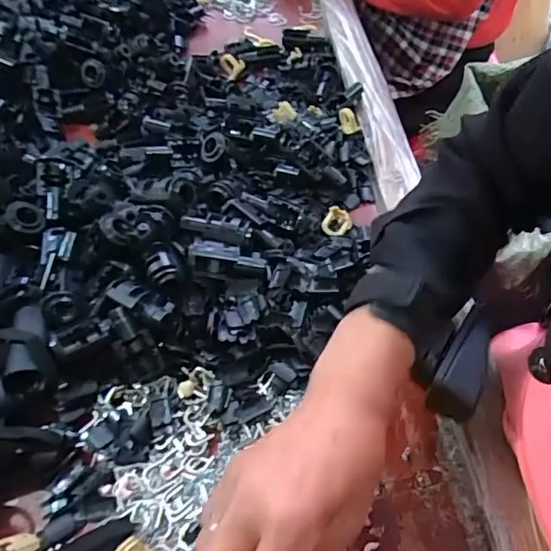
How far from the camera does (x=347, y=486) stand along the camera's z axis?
0.21 meters

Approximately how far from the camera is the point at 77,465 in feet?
1.09

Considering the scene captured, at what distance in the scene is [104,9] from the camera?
62.8 cm

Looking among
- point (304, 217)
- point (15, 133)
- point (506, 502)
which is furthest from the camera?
point (15, 133)

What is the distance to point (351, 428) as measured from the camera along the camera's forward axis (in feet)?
0.75

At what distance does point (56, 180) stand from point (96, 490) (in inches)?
10.63

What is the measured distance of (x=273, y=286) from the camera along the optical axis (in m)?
0.37

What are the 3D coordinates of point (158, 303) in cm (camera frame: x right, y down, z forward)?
(-7.7, 2.2, 36.3)

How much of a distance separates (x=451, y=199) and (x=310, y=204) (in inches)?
7.94

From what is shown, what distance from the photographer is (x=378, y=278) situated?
10.75 inches

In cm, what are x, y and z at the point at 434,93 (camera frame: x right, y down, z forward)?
(24.9, -27.5, 75.4)

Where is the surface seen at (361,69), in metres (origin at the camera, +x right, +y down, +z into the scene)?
(0.104, -0.232, 0.580)

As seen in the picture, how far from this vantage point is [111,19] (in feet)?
2.07

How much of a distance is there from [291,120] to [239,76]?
0.472 ft

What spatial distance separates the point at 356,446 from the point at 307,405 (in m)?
0.03

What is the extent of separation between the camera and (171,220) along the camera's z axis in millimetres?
394

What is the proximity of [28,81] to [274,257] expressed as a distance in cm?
37.1

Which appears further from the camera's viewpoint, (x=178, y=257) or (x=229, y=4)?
(x=229, y=4)

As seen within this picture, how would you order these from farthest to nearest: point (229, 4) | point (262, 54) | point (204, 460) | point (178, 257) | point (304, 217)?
point (229, 4)
point (262, 54)
point (304, 217)
point (178, 257)
point (204, 460)

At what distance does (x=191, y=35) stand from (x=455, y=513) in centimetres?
65.0

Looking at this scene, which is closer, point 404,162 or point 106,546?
point 106,546

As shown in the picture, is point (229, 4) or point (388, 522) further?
point (229, 4)

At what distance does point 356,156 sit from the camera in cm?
49.3
